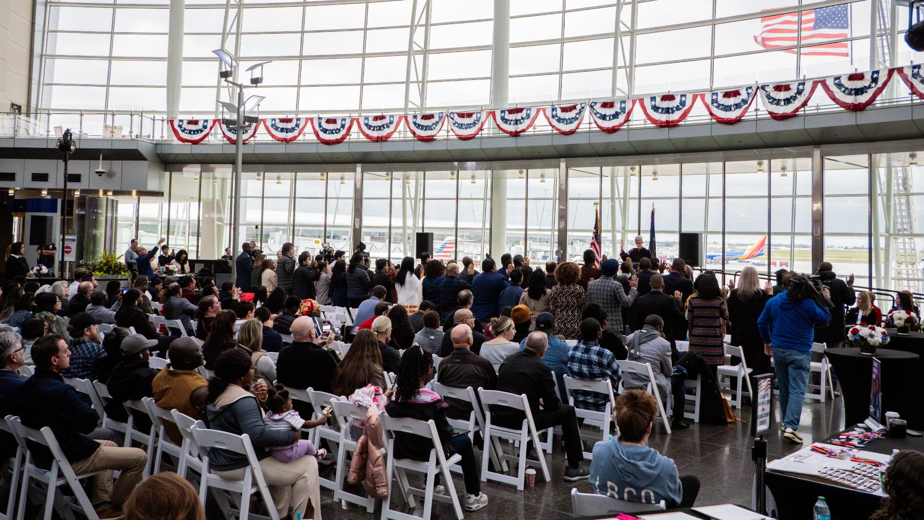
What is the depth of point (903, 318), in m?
6.027
